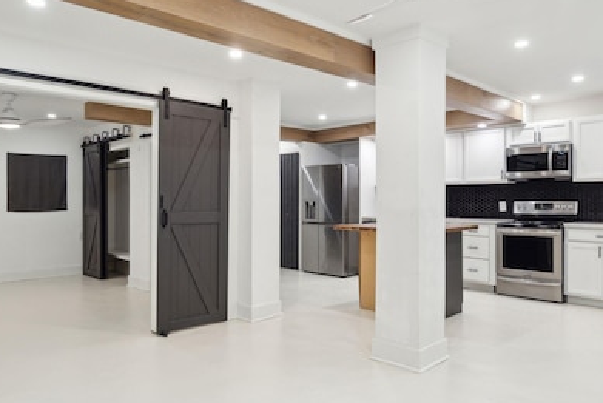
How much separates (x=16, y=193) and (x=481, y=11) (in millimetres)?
6950

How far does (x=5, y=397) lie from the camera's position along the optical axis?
291cm

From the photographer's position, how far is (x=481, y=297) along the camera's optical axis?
5912 mm

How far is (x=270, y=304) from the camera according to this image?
16.0 feet

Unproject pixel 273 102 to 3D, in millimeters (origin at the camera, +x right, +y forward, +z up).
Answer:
(-297, 4960, 1043)

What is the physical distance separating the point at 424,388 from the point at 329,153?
6052 millimetres

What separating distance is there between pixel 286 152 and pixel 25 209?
4.30 metres

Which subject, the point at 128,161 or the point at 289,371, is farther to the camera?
the point at 128,161

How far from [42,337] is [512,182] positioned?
19.6ft

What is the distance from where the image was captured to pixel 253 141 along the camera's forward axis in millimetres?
4759

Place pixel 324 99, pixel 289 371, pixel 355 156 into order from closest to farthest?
pixel 289 371 → pixel 324 99 → pixel 355 156

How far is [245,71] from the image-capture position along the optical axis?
4.46 m

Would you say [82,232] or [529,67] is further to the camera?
[82,232]

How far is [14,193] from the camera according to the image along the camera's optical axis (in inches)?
282

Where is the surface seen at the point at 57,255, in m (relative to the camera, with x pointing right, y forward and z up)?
(-3.92, 7.54, -0.87)

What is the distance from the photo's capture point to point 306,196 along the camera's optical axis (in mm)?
8157

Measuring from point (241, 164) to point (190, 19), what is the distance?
2.23 m

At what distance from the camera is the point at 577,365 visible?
11.5 feet

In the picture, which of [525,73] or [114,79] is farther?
[525,73]

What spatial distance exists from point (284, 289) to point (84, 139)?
4253 mm

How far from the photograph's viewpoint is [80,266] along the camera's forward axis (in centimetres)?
780

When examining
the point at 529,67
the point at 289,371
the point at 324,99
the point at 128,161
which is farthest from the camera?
the point at 128,161

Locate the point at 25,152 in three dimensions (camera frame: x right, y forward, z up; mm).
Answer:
(-4277, 7244, 766)
